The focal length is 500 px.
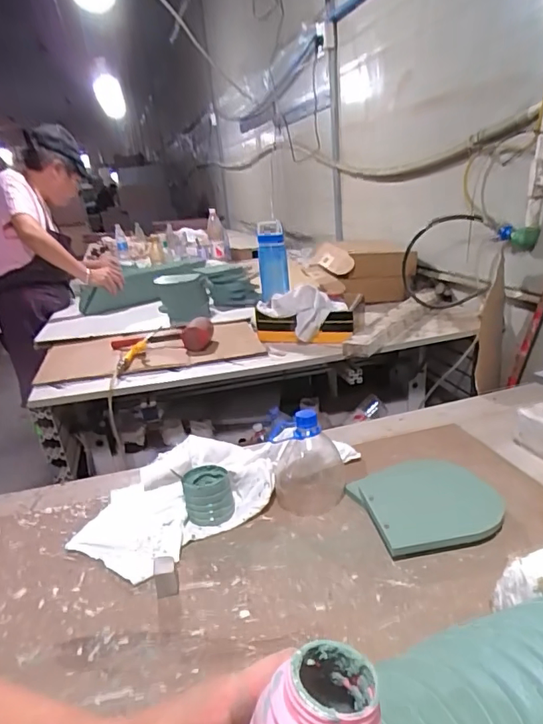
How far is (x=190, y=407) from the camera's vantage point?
87.56 inches

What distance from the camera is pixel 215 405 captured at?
2.18 meters

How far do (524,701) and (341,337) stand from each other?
1348 mm

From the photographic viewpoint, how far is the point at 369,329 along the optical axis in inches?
60.01

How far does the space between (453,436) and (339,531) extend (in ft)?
1.10

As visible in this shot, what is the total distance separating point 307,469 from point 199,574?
0.26m

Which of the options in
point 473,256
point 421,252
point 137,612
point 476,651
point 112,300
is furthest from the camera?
point 112,300

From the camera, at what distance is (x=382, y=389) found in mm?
2072

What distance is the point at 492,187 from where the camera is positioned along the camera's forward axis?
1.49 meters

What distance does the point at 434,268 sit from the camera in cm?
197.4

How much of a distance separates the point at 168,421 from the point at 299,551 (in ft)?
4.39

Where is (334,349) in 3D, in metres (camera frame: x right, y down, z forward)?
(0.189, -0.014, 1.504)

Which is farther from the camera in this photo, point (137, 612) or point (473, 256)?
point (473, 256)

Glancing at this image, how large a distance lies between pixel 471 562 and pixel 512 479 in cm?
19.5

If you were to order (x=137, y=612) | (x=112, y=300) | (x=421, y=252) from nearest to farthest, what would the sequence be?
(x=137, y=612), (x=421, y=252), (x=112, y=300)

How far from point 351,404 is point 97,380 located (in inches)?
36.09

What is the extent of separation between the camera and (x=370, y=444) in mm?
892

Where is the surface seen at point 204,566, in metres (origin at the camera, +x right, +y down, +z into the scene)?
(-0.084, 0.263, 0.602)

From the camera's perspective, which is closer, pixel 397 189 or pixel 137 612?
pixel 137 612

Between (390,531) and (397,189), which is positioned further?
(397,189)

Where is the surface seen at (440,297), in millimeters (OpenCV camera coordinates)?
(626, -206, 1893)

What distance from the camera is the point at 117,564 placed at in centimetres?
61.9

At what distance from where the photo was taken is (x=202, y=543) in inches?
25.29
